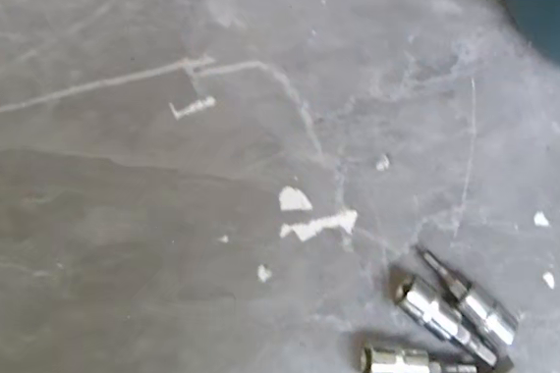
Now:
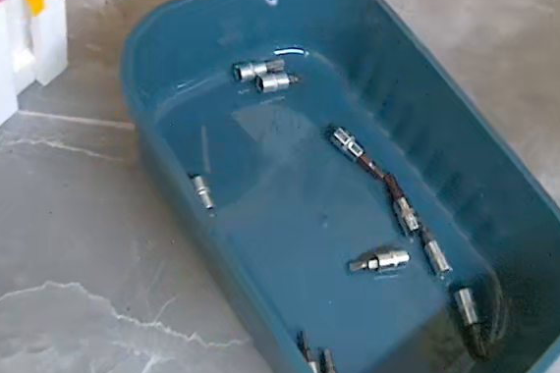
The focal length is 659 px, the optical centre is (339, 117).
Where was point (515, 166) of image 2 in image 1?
out of view
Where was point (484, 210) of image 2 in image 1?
out of view
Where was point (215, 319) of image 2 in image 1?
out of view
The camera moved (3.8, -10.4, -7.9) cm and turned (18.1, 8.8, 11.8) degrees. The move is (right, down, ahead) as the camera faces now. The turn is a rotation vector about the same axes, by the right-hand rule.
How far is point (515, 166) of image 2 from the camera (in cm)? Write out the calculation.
In image 1: out of view, so can't triangulate
Estimated depth ~ 35.3 cm
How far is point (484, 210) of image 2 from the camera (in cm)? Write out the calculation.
In image 1: out of view, so can't triangulate
Estimated depth ~ 37.8 cm
